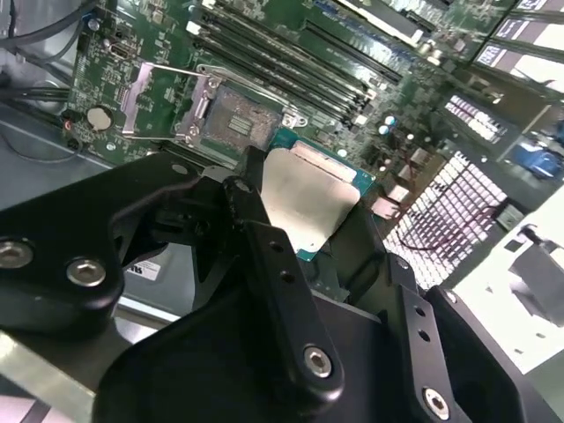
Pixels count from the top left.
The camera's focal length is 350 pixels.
### Point x=96, y=122 — depth?
The camera is 30.6 cm from point x=96, y=122.

### what depth is point x=363, y=236 at
13.5 cm from the camera.

### Which has the lower depth value, point x=108, y=315 or point x=409, y=307?
It looks like point x=108, y=315 is nearer.

### Now determine: point x=407, y=264 or point x=275, y=33, which is farther from the camera?
The farther one is point x=275, y=33.

### Please tell me the depth of point x=444, y=166 as seen from the camera.
Its depth is about 29.1 cm.

### What is the direct line distance between point x=409, y=307 and point x=108, y=315?
They're about 7.3 cm apart.

